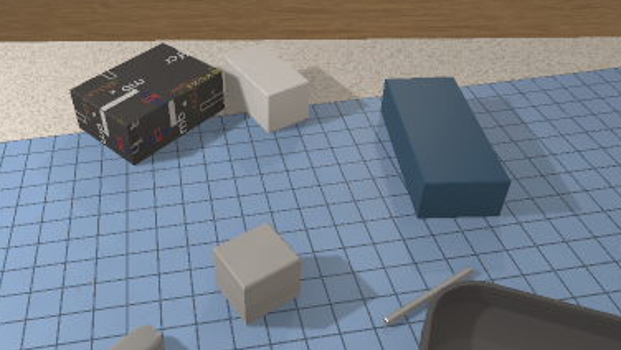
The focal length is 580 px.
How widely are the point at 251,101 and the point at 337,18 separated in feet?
5.038

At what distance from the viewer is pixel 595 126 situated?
1.554 ft

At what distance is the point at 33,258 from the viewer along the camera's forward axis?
0.348 m

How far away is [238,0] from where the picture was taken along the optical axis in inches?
78.87

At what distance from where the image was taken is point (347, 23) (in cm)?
188.8

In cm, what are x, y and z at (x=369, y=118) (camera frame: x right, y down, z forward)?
(4.6, -4.6, 47.1)

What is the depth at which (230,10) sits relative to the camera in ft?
6.380

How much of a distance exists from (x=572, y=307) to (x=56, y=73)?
442 mm

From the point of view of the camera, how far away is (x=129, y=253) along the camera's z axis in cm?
35.6

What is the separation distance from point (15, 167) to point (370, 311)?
275mm

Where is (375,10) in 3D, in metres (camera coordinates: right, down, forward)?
(0.216, -0.555, 1.962)

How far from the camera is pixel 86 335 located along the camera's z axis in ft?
1.022

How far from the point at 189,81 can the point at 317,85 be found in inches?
4.86

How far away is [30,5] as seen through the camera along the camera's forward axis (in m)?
1.947
